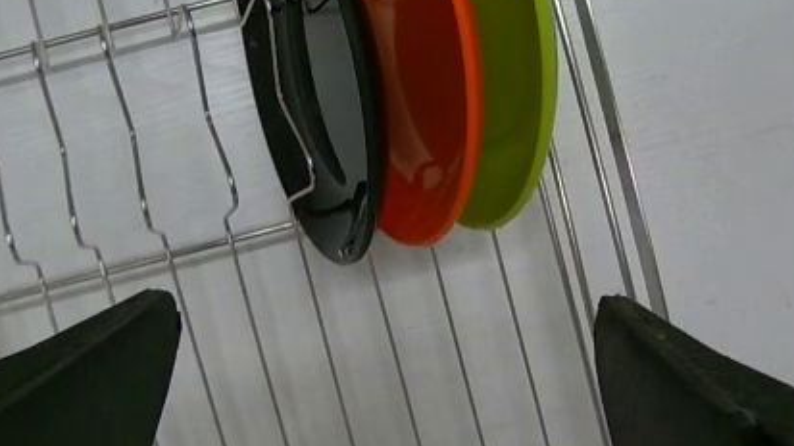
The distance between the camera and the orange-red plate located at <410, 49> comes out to 26.7 cm.
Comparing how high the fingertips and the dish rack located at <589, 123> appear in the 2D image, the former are lower.
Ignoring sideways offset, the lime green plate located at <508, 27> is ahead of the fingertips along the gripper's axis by 12.2 cm.
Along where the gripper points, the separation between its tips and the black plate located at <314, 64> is 13.7 cm.
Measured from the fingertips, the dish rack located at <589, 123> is 26.0 cm away.
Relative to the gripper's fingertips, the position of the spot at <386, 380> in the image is lower.
